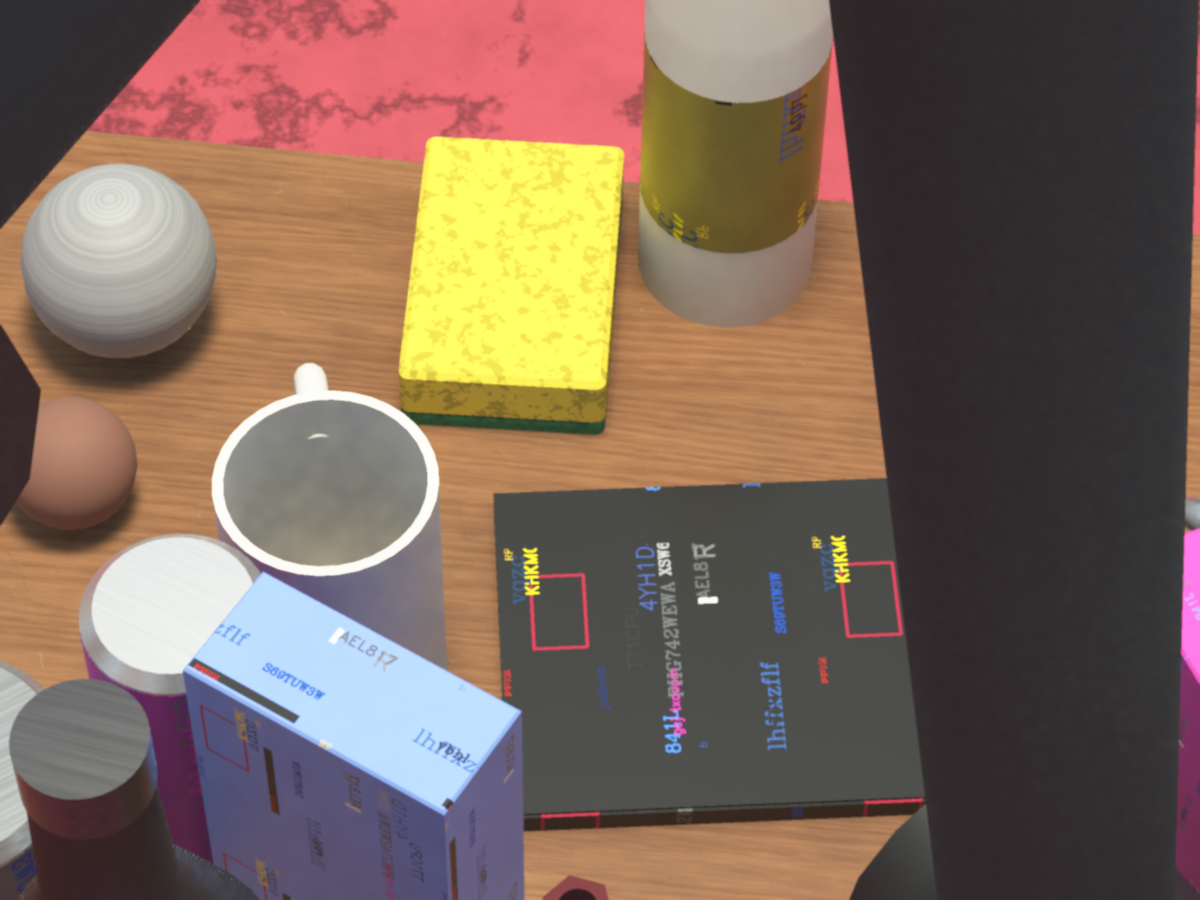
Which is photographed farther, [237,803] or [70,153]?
[70,153]

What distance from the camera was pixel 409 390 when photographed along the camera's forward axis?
1159 millimetres

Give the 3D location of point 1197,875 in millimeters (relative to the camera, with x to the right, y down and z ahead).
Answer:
(160, 114, 944)

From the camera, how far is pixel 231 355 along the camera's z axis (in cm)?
119.1

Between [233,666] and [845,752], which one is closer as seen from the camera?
[233,666]

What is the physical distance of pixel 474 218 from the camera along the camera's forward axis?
119.1 centimetres

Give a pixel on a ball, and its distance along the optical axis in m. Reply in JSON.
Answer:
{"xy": [118, 261], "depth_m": 1.141}

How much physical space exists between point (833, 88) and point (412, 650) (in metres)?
1.070

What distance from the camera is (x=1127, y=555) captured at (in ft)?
2.197

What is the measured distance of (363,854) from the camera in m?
0.940

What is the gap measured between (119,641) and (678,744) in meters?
0.205

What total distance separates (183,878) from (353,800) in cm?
11.6

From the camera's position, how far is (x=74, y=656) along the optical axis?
3.676 feet

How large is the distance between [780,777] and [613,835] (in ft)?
0.178

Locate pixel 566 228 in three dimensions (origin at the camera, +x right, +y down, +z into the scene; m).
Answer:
(-0.011, -0.075, 1.189)

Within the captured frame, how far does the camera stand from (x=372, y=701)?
2.996 ft

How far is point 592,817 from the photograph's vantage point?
1080mm

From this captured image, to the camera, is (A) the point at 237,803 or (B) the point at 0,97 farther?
(A) the point at 237,803
